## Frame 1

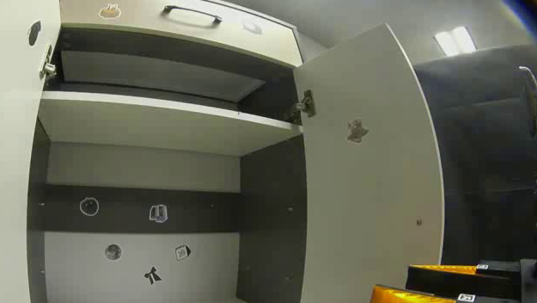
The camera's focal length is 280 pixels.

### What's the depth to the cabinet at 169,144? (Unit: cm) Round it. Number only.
61

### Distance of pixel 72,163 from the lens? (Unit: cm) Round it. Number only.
50

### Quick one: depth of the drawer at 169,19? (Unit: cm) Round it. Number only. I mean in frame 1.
47

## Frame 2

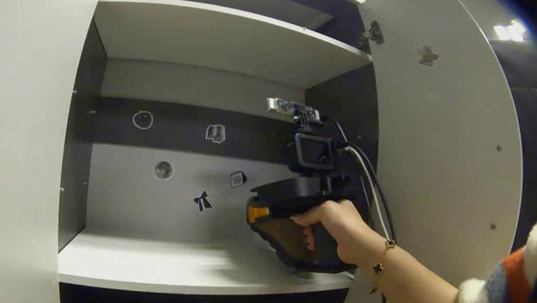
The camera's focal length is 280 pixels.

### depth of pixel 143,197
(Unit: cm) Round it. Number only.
53

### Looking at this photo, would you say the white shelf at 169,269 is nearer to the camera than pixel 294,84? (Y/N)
Y

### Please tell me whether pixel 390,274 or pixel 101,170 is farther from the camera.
pixel 101,170

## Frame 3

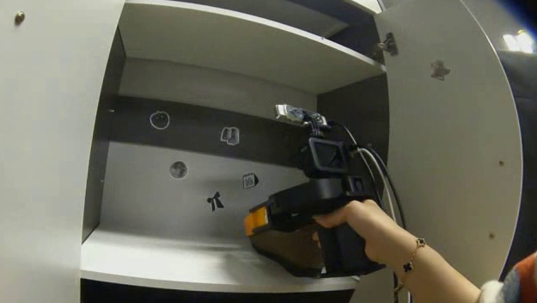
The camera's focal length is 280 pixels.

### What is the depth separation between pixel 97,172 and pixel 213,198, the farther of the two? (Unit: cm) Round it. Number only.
19

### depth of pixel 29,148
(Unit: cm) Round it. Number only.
13

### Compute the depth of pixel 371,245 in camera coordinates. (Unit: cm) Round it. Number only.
29

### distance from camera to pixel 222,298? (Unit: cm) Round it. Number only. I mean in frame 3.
59

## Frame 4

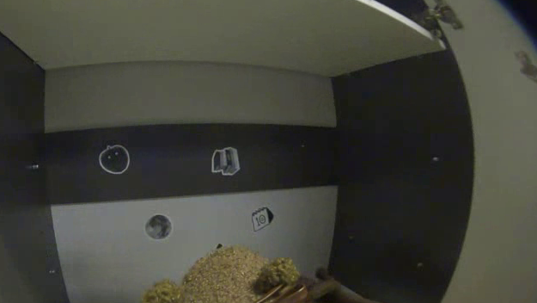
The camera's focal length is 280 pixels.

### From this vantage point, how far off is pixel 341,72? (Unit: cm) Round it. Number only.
48

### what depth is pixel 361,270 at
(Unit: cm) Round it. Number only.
43

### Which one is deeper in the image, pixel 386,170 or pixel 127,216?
pixel 386,170

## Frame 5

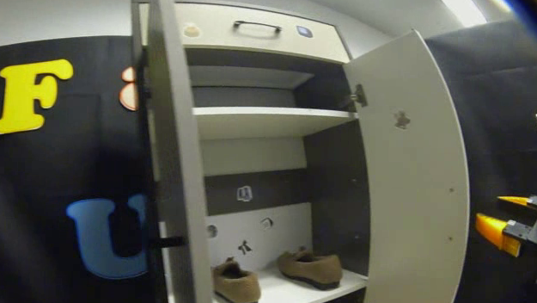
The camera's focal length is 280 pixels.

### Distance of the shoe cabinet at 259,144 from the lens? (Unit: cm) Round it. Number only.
84

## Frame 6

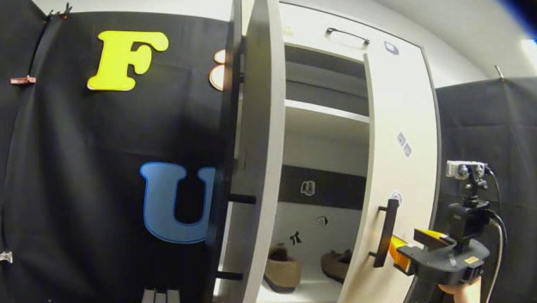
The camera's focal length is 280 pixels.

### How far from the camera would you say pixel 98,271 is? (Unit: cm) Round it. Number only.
76

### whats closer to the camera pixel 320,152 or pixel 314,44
pixel 314,44

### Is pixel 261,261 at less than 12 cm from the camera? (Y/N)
N

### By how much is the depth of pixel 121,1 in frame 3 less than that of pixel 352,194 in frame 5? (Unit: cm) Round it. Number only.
41

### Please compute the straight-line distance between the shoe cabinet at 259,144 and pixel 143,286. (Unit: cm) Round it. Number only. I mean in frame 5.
65

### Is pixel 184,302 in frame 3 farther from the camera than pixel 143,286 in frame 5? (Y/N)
N

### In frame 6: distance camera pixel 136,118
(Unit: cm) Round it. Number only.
88

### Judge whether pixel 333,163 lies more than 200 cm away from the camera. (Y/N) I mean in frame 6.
N

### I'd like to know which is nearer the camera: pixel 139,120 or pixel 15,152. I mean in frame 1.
pixel 15,152

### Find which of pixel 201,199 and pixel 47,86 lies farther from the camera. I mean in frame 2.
pixel 201,199

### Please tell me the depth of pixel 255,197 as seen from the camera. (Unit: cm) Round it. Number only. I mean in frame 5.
79

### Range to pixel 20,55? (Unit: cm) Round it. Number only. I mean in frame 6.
64

